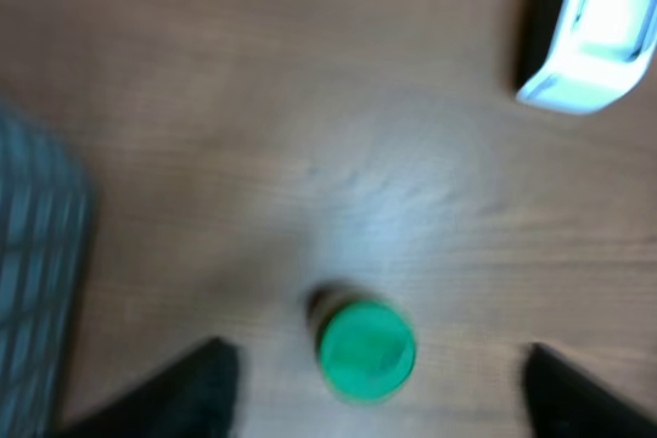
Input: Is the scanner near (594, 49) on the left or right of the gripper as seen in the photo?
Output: Right.
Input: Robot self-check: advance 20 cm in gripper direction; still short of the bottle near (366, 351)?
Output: No.
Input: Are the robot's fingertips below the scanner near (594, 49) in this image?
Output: Yes.
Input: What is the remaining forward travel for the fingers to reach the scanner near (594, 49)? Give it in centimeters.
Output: 28.0 cm.
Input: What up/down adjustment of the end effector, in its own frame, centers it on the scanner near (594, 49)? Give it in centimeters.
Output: Up: 5.7 cm.
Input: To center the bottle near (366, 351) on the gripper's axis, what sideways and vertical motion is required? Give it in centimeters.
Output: Left: 0.6 cm, down: 11.7 cm.
